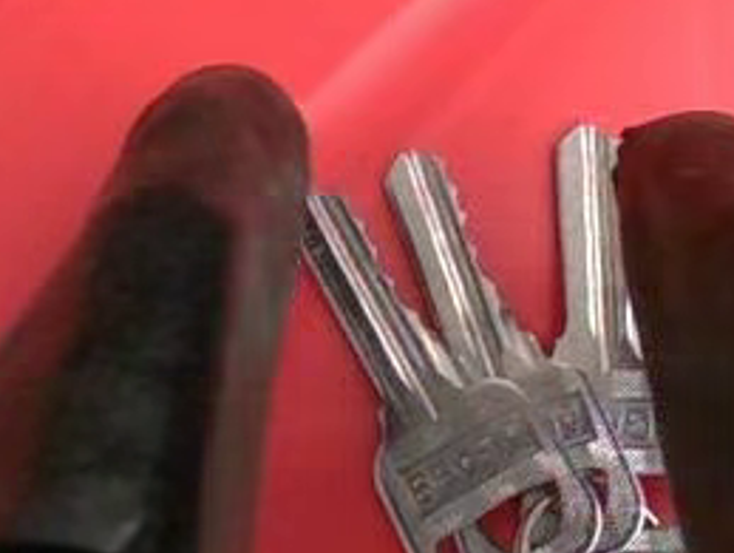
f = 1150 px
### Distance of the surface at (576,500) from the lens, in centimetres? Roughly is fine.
~11 centimetres

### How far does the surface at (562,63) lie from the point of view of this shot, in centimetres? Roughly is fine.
~14 centimetres

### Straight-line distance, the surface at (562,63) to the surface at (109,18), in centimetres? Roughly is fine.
~5 centimetres

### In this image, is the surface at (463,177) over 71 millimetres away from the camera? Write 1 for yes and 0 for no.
1

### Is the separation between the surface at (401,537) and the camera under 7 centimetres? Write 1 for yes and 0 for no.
0

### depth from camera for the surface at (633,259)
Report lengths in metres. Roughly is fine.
~0.10 metres

